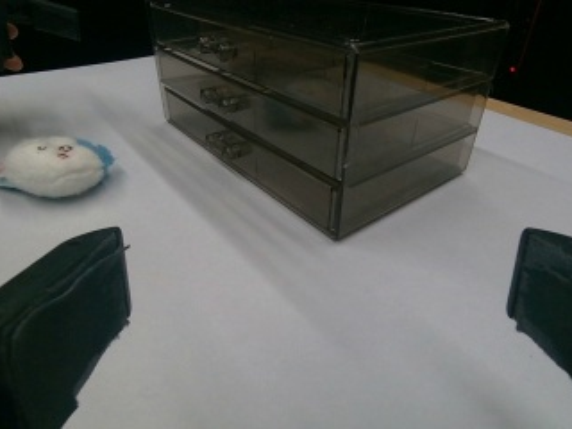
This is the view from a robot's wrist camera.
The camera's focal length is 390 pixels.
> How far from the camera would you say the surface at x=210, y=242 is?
22.3 cm
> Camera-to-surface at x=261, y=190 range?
26.8 cm
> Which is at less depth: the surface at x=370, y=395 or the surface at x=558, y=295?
The surface at x=558, y=295
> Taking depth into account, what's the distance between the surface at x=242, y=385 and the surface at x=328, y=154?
11.7 cm
